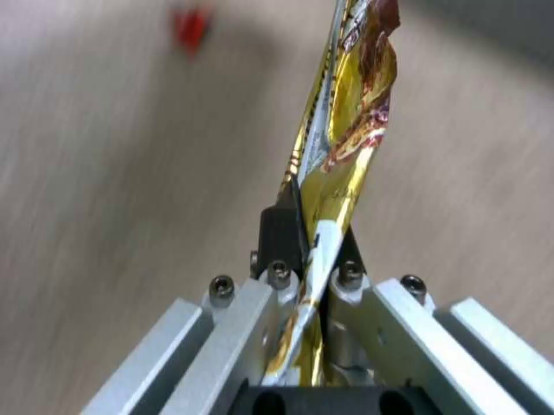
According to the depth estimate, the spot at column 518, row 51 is 0.373 meters from the camera.
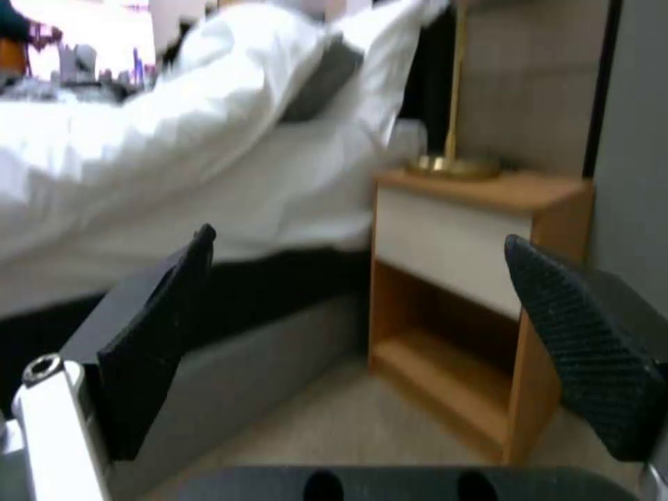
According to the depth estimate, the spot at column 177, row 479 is 0.654 meters from the camera.
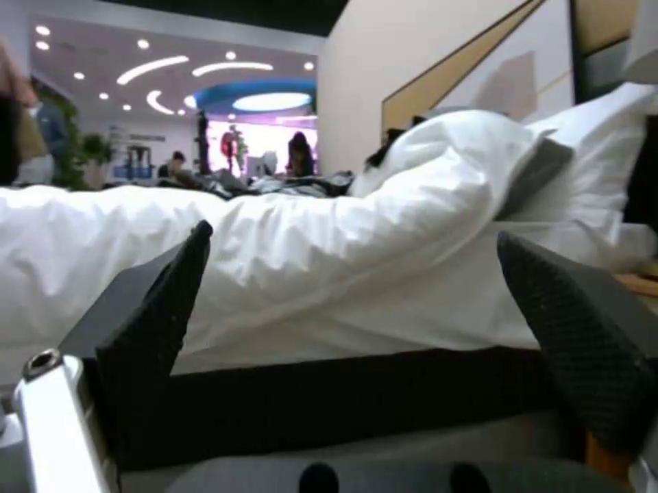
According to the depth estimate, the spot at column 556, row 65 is 1.015 meters from the camera.
